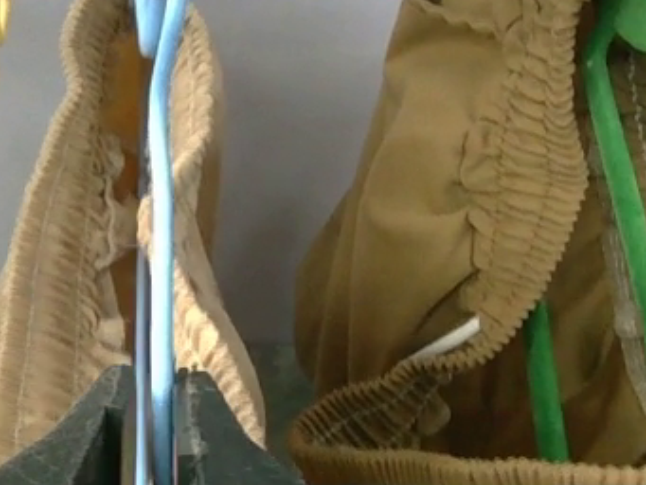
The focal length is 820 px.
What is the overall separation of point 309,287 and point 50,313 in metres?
0.347

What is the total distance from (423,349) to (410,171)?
0.207ft

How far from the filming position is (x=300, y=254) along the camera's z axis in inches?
25.17

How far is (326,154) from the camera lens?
572 mm

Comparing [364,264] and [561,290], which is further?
[364,264]

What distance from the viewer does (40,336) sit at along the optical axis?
24.4 centimetres

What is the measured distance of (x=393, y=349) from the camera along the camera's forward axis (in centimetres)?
31.4

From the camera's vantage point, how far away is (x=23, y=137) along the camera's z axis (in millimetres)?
527

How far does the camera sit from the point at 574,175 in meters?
0.260

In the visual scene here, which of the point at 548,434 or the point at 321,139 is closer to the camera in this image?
the point at 548,434

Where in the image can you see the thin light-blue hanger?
(163, 120)

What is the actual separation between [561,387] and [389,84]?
0.443ft

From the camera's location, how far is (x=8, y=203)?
568 millimetres

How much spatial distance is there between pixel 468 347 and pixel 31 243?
145 millimetres

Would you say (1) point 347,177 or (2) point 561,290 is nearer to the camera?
(2) point 561,290

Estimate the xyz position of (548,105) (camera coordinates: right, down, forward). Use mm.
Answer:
(64, -40, 257)

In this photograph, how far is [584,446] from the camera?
30.1 centimetres

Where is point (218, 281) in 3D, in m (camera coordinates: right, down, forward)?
(-0.085, 0.031, 0.654)
